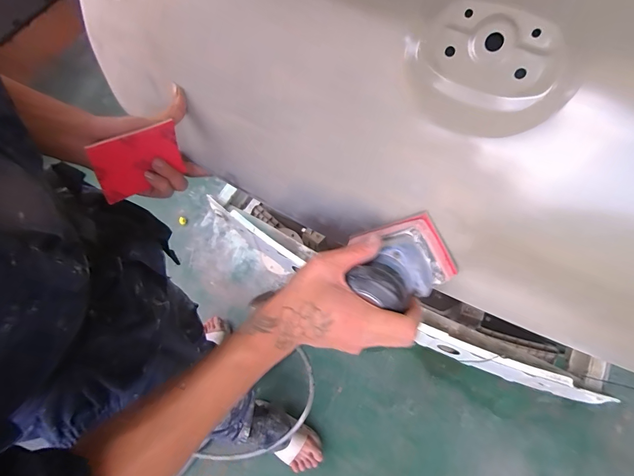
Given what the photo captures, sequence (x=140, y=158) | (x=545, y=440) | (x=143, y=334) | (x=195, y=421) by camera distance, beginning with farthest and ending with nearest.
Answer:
(x=545, y=440), (x=143, y=334), (x=140, y=158), (x=195, y=421)

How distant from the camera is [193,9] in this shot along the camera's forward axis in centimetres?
37.9

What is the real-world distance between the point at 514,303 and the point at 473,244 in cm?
8.5

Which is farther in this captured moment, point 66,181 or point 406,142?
point 66,181

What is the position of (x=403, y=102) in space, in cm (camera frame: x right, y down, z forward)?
(7.6, -12.0, 30.9)

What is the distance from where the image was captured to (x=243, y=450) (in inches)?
42.22

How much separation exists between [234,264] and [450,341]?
2.981 ft

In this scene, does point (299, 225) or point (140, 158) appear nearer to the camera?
point (140, 158)

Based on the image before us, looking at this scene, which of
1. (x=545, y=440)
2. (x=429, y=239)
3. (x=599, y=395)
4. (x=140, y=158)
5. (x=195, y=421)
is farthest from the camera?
(x=545, y=440)

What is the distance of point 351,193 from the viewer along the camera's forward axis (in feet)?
1.196

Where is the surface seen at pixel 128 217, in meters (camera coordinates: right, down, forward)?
(-0.272, -0.029, 0.508)

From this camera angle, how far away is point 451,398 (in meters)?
1.170

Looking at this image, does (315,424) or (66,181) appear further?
(315,424)

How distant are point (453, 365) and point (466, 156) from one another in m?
1.099

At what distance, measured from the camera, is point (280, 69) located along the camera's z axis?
341mm

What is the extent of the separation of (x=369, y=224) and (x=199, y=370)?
0.717 feet

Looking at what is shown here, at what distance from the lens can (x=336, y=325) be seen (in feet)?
1.029

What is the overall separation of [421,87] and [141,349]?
1.449ft

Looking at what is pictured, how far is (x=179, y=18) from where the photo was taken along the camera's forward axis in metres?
0.396

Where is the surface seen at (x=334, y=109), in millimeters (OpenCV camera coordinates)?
(17, -123, 335)

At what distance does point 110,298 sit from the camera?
0.412 m

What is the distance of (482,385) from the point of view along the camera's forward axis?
1.180 metres

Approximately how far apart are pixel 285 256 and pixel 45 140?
1.878ft
